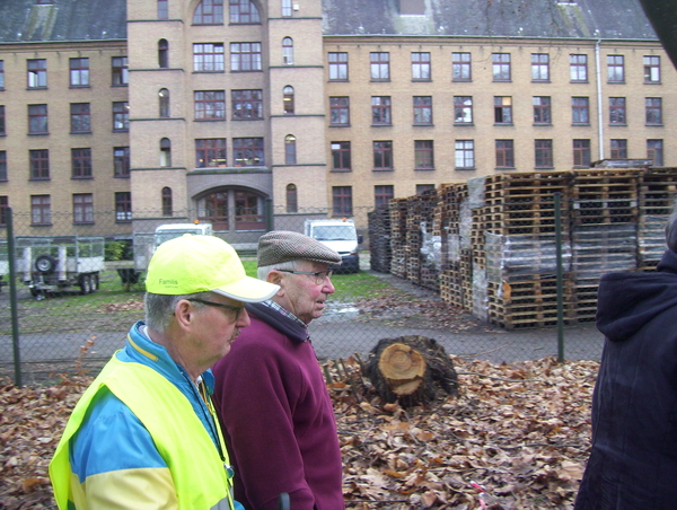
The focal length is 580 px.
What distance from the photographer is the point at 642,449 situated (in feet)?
6.15

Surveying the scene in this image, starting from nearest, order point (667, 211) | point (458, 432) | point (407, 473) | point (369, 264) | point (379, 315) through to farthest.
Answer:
point (407, 473) → point (458, 432) → point (667, 211) → point (379, 315) → point (369, 264)

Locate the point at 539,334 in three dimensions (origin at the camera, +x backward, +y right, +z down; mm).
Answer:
(-10273, 3572, 1411)

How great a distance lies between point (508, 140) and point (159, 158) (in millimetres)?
25896

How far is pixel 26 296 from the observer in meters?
18.6

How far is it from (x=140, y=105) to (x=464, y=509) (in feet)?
132

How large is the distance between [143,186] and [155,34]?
407 inches

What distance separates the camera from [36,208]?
43.3 m

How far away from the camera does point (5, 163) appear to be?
1719 inches

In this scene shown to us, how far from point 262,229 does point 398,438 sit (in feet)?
9.30

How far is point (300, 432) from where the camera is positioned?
2.40 m

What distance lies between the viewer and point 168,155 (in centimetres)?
4019

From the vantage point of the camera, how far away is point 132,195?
39.3 m

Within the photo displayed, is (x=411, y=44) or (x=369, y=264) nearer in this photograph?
(x=369, y=264)

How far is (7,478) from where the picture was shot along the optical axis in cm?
438

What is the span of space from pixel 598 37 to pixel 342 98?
2024cm

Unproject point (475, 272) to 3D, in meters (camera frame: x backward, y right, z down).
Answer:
(-12.12, 2.87, 0.37)

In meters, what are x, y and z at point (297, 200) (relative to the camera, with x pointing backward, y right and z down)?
(-40.16, -2.85, -3.79)

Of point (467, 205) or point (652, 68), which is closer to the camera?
point (467, 205)

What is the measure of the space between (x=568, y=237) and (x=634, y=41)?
136 feet

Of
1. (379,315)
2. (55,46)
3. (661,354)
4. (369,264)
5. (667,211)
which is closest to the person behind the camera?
(661,354)

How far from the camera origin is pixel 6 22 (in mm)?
44531
